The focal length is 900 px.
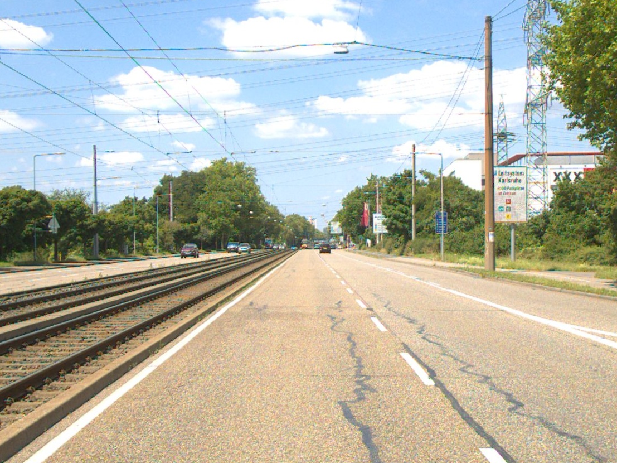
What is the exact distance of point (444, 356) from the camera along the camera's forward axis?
12.4m

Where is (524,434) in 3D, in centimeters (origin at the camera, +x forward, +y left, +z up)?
(727, -176, -158)

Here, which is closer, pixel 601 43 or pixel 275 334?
pixel 275 334

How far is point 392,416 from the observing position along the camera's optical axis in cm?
798

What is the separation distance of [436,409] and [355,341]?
5866mm

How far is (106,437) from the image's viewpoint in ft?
23.5

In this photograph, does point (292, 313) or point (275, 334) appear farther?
point (292, 313)

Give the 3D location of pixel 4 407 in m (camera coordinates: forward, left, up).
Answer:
(9.28, 3.09, -1.71)

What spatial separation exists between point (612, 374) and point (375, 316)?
28.0 feet

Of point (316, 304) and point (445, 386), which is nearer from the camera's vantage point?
point (445, 386)

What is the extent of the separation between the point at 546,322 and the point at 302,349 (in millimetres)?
6421

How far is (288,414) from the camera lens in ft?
26.5

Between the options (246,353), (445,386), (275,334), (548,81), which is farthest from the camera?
(548,81)

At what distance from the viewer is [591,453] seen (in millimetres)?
6582

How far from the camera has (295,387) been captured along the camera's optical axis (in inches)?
375

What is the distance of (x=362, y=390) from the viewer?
942 centimetres

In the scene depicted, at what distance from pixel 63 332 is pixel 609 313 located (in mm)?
11445

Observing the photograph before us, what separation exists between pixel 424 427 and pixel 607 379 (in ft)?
11.8

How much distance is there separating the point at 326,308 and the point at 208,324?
484cm

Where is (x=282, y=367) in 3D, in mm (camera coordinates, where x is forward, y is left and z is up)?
(11104, 322, -1598)

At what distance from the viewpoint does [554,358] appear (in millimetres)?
12105

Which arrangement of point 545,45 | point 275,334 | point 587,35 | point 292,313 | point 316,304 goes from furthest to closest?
point 545,45 > point 587,35 > point 316,304 > point 292,313 > point 275,334

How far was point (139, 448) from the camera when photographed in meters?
6.75
